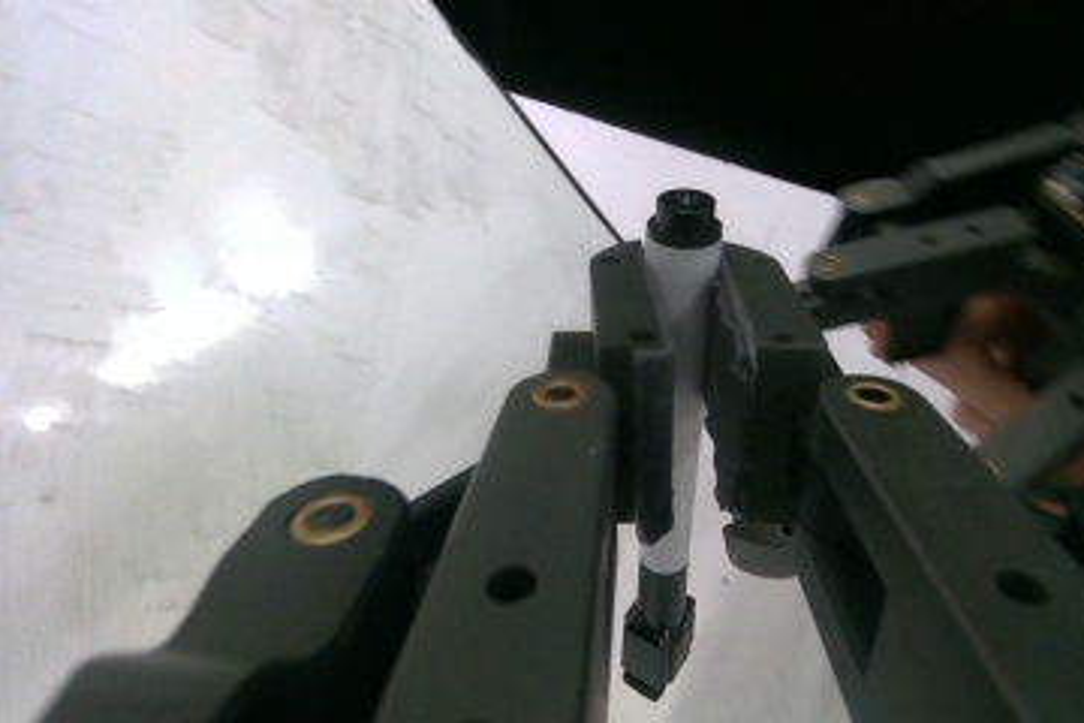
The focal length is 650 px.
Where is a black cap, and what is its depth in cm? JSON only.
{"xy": [685, 227], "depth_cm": 10.2}
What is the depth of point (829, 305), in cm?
15.1
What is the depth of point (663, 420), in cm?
8.7
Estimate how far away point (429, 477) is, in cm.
18.9
